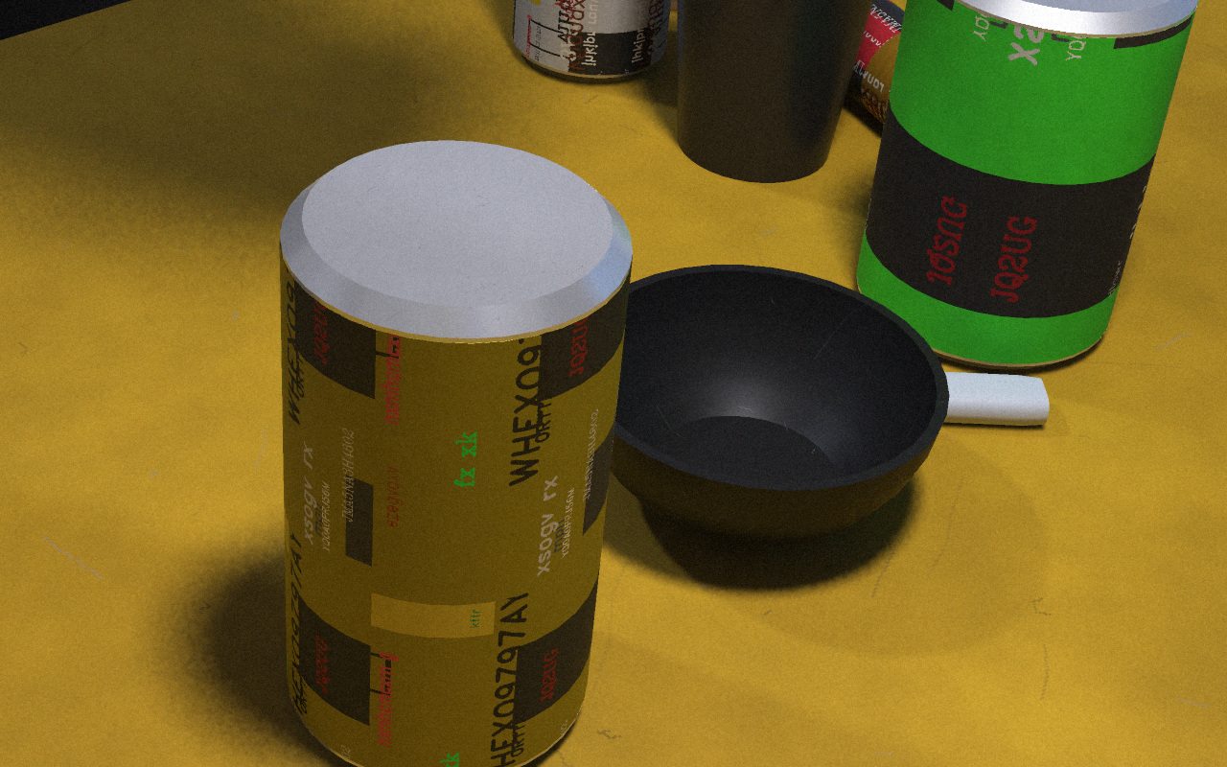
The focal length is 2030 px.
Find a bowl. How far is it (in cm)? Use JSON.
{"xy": [769, 403], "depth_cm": 53.4}
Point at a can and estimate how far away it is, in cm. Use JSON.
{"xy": [447, 449], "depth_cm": 37.0}
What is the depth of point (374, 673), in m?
0.406
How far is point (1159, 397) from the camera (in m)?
0.563
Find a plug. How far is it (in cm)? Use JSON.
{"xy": [996, 399], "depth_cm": 54.1}
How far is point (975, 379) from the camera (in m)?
0.547
